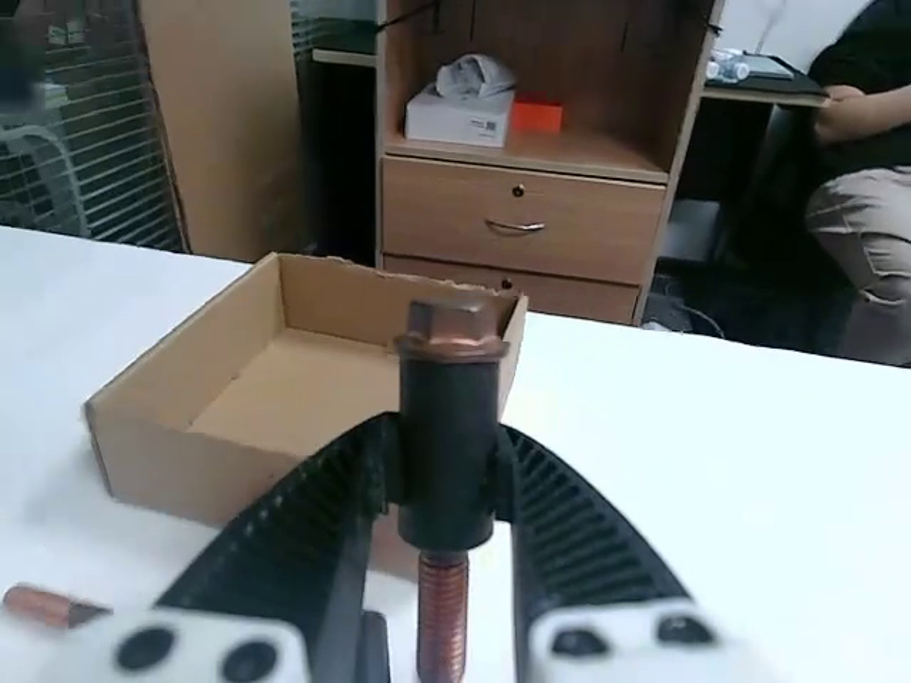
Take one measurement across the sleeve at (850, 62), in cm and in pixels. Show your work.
Actual span ~ 8.2 cm
Endpoints: (847, 84), (853, 46)
Span in pixels = sqrt((853 - 847)**2 + (84 - 46)**2) = 38 px
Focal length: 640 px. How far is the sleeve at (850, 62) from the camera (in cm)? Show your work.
Depth = focal length * actual span / span in pixels = 640 * 8.2 / 38 = 138.1 cm
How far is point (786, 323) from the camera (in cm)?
164.5
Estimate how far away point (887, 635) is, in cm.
24.7
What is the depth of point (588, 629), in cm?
7.7
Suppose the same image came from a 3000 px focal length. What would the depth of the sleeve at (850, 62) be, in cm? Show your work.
Depth = focal length * actual span / span in pixels = 3000 * 8.2 / 38 = 647.4 cm
